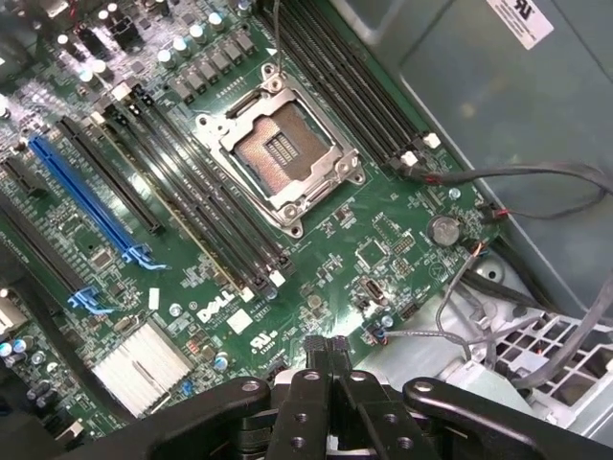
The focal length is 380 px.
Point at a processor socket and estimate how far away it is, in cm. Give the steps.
Position in the image: (282, 150)
Opposite edges: (238, 100), (323, 199)
Apparent span = √((323 - 238)² + (199 - 100)²) = 130 px
Real span ≈ 8.5 cm
Distance from the camera = focal length × real span / apparent span = 380 × 8.5 / 130 = 24.8 cm
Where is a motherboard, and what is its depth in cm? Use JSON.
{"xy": [207, 211], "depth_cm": 24.5}
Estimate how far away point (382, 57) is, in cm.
25.6
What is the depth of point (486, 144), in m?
0.234
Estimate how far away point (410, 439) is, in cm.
7.5
